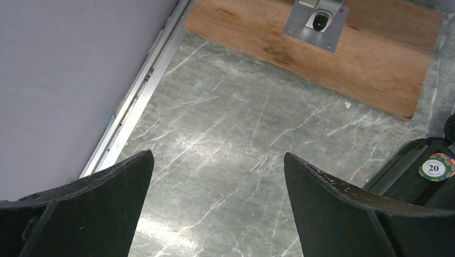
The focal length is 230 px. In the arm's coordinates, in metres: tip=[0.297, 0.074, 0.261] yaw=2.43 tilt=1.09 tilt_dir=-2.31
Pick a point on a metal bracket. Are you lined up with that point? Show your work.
Metal bracket: pixel (318, 16)
Going straight down, the gripper lands at: (215, 169)
Offset right in the picture ≈ 0.164 m
Offset up in the picture ≈ 0.250 m
Picture right, in the arm's axes = (cos(yaw), sin(yaw)) = (cos(2.43), sin(2.43)) = (-0.757, 0.653)
Picture up, in the arm's axes = (-sin(yaw), cos(yaw)) = (-0.653, -0.757)
Move = offset right × picture right + offset up × picture up = 0.164 × (-0.757, 0.653) + 0.250 × (-0.653, -0.757) = (-0.287, -0.082) m
Target = tip + move = (0.297, 0.074) + (-0.287, -0.082) = (0.010, -0.008) m
Length of the move = √((-0.287)² + (-0.082)²) = 0.298 m
Lined up (within 0.02 m)? 0.298 ≥ 0.02, so no
